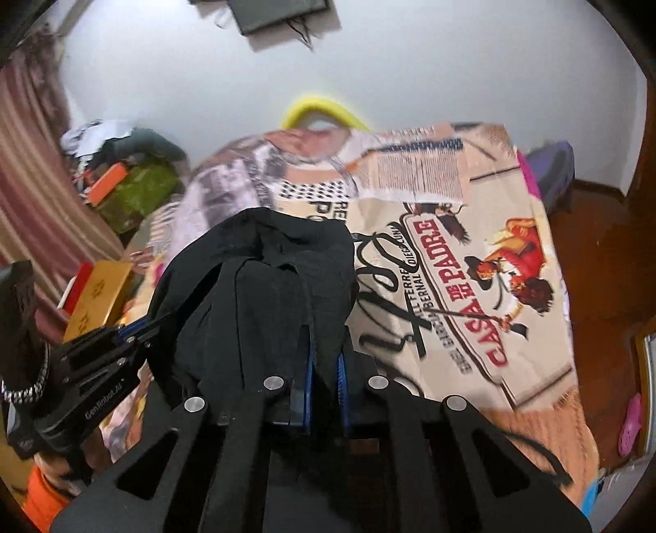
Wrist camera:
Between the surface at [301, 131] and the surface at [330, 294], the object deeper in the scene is the surface at [301, 131].
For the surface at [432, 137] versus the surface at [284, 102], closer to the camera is the surface at [432, 137].
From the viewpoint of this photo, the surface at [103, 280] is 63.2 cm away.
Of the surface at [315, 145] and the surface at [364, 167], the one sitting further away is the surface at [315, 145].
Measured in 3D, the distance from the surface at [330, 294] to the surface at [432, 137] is 43.3 cm.
